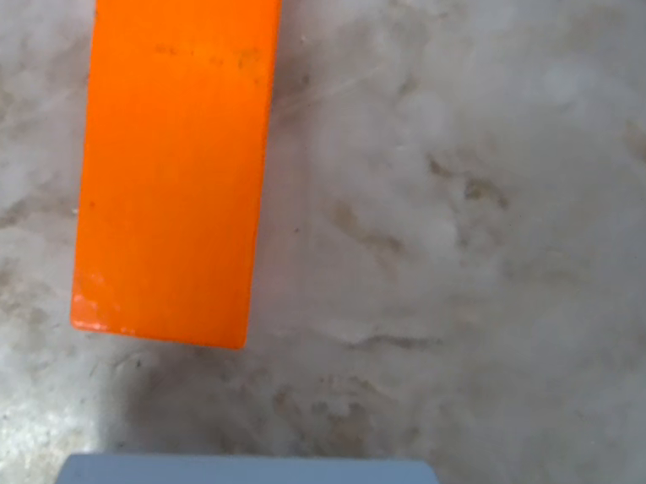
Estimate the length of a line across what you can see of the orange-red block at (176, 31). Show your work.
Real size ≈ 2.9 cm
Edge pixels: (94, 23), (277, 41)
Size in the image = √((277 - 94)² + (41 - 23)²) = 184 px
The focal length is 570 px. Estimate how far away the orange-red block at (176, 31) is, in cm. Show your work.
Distance = focal length · real size / size in the image = 570 · 2.9 / 184 = 9.0 cm
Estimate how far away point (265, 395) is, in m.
0.107
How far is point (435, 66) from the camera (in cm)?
10.1
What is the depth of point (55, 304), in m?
0.107
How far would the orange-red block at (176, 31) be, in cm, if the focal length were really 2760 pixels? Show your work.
Distance = focal length · real size / size in the image = 2760 · 2.9 / 184 = 43.5 cm
